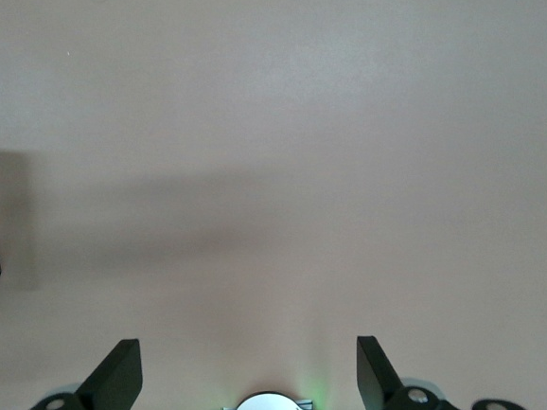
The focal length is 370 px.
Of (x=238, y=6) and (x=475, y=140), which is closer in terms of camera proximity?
(x=238, y=6)

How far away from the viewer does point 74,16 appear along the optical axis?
559mm

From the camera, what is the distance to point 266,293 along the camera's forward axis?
0.68 meters

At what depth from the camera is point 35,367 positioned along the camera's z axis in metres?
0.71

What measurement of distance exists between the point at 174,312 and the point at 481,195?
0.59m

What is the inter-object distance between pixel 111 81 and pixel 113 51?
0.05 meters

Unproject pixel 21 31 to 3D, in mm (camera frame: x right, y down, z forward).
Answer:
(-388, -266, 563)

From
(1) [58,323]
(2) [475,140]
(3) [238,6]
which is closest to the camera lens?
(3) [238,6]

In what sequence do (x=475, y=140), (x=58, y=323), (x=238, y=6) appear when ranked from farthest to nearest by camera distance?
(x=58, y=323), (x=475, y=140), (x=238, y=6)

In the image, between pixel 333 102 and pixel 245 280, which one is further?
pixel 245 280

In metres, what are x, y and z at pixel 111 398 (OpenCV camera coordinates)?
(-0.054, 0.065, 0.121)

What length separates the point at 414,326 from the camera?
27.54 inches

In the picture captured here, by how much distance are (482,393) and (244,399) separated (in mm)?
489

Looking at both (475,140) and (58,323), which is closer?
(475,140)

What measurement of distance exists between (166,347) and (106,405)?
63.8 centimetres

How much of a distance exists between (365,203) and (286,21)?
0.32 meters

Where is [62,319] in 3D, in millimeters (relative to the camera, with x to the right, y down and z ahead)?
(-398, 217, 684)

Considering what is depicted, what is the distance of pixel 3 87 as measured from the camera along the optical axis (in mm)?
581

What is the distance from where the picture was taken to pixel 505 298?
688mm

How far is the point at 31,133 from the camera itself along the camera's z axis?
1.968ft

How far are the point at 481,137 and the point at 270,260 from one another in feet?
1.37

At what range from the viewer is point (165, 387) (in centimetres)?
72.4

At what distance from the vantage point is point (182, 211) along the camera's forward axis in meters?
0.64
